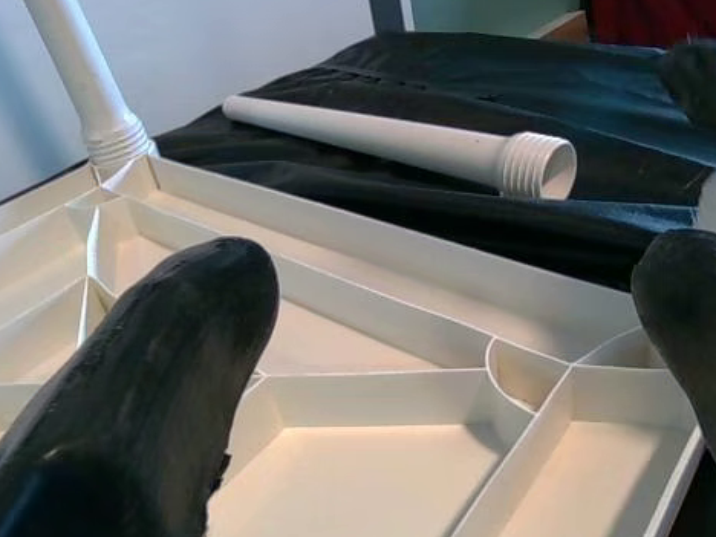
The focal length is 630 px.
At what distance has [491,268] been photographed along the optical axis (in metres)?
0.281

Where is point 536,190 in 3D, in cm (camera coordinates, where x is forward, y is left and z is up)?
(35.0, -10.3, 4.5)

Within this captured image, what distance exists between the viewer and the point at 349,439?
249mm

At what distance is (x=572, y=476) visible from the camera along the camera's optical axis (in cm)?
20.5

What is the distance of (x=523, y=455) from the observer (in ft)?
0.669

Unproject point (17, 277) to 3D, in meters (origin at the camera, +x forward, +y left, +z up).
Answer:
(0.386, 0.201, -0.005)

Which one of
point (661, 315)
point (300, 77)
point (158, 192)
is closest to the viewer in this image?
point (661, 315)

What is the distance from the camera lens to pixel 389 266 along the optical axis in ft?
1.054

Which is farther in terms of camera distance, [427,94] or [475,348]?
[427,94]

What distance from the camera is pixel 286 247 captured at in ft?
1.190

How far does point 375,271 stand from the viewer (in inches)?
12.74

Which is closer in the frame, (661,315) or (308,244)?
(661,315)

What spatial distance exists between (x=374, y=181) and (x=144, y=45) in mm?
409

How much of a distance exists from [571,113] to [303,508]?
356mm

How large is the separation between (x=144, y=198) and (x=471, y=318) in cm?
27.6

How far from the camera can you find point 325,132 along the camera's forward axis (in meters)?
0.480

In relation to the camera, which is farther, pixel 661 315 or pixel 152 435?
pixel 661 315

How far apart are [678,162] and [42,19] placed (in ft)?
1.391

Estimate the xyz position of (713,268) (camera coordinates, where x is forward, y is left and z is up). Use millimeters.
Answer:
(77, -46, 0)

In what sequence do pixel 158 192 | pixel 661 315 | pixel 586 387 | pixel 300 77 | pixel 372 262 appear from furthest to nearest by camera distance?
pixel 300 77, pixel 158 192, pixel 372 262, pixel 586 387, pixel 661 315

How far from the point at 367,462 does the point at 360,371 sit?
0.044 meters

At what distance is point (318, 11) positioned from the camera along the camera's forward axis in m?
0.818

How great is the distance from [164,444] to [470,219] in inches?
11.50
